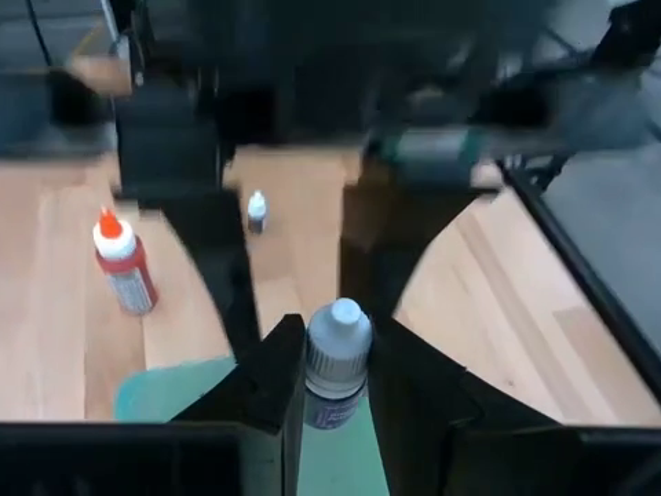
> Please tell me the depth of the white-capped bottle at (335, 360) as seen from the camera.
9.6 cm
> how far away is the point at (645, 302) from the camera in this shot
157.0 cm
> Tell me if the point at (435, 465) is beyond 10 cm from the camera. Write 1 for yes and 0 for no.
0
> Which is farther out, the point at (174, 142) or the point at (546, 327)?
The point at (546, 327)
